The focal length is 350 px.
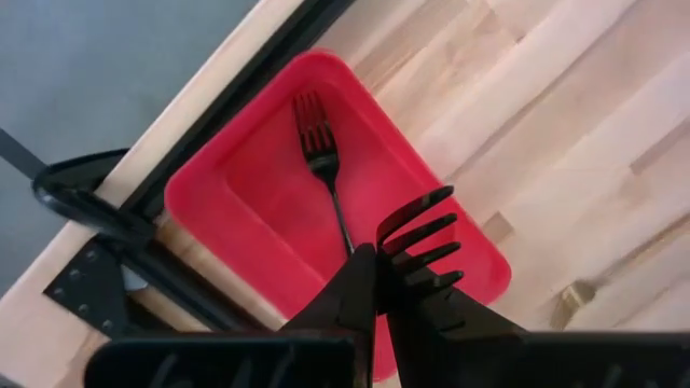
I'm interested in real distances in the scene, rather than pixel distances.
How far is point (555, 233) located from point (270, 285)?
0.227 metres

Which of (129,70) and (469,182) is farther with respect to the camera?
(129,70)

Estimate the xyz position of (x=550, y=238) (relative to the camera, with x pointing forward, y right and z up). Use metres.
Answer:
(0.281, 0.164, -0.034)

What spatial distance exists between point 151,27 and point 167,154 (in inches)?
37.77

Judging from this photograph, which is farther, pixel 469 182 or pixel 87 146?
pixel 87 146

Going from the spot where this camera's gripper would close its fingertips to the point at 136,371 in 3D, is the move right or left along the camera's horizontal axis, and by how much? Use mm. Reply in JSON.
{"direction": "left", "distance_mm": 32}

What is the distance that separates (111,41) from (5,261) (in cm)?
81.3

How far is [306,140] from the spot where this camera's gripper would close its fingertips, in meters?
0.149

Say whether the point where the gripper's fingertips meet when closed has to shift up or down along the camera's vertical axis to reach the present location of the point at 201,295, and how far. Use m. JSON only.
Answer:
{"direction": "down", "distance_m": 0.055}

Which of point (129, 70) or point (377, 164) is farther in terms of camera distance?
point (129, 70)

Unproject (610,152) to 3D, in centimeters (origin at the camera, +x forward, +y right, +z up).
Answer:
(26.3, 20.0, 3.4)

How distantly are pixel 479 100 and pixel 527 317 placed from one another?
192mm

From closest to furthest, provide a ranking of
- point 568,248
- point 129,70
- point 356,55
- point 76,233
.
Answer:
1. point 356,55
2. point 76,233
3. point 568,248
4. point 129,70

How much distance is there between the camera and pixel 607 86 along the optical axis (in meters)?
0.249

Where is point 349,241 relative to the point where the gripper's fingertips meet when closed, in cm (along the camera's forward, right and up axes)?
(16.1, -0.9, -1.6)

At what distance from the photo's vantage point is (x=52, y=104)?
1.012m

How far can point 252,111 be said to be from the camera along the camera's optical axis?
0.192 metres

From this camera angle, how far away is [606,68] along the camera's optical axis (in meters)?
0.246

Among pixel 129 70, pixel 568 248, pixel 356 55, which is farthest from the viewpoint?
pixel 129 70

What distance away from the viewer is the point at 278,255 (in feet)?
0.863

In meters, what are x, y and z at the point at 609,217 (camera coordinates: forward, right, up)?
(0.278, 0.211, -0.016)

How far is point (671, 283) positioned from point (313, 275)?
0.307 meters

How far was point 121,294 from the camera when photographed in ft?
0.824

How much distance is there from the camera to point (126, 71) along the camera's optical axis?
3.270 feet

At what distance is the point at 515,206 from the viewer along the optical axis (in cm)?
27.2

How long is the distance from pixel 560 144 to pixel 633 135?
2.23 inches

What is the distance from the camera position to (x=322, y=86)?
240 mm
